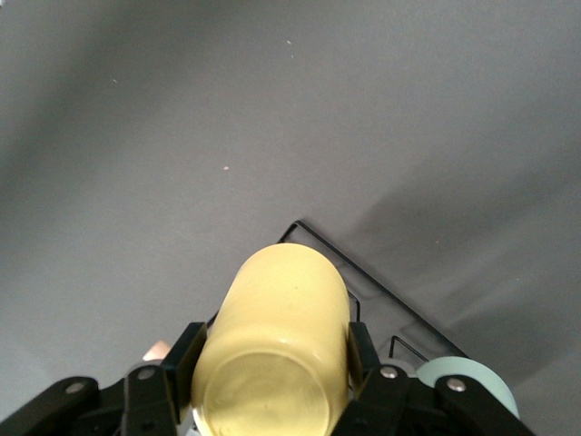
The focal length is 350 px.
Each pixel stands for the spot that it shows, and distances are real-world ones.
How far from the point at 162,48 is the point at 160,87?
3.7cm

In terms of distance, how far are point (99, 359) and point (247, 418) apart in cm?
38.6

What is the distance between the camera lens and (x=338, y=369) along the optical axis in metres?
0.118

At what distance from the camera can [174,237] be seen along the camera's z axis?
0.373 m

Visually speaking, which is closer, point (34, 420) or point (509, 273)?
point (34, 420)

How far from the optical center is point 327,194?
33.2cm

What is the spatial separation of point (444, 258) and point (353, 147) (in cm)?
13.1

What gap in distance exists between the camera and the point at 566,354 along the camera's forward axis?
31.2 centimetres

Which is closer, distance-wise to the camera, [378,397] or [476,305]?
[378,397]

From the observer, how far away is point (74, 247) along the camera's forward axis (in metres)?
0.401

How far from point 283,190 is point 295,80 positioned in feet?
0.334

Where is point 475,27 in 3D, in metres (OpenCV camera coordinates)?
(0.150, -0.157, 0.286)

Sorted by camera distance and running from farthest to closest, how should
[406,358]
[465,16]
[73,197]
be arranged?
[73,197]
[406,358]
[465,16]

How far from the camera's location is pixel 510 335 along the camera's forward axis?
319 millimetres

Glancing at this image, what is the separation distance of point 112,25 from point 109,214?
19.3 cm

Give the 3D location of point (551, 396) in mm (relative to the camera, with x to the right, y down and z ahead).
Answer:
(237, 163, 320)

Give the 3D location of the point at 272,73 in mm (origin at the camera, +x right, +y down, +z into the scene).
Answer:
(-19, -135, 324)

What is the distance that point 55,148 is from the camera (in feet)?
1.262

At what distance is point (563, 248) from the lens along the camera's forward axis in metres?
0.299

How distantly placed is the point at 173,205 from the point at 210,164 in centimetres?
6.0

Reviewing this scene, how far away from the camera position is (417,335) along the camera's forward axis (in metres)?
0.336

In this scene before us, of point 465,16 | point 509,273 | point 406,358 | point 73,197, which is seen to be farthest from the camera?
point 73,197

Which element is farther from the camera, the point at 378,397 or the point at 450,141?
the point at 450,141
